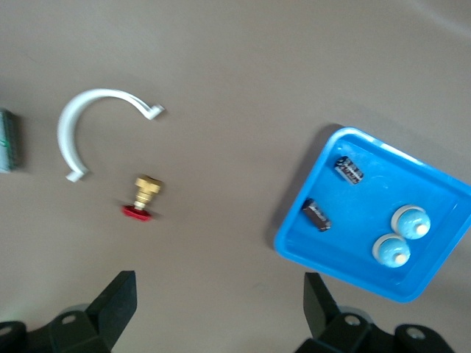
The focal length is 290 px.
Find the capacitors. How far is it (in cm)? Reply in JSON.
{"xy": [316, 215], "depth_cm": 51.3}
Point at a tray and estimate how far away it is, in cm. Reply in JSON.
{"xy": [353, 243], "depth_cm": 56.4}
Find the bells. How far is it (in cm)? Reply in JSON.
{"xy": [390, 251], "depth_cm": 52.9}
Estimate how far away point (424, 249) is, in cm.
57.3
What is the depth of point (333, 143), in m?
0.476
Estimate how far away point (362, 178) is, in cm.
52.7
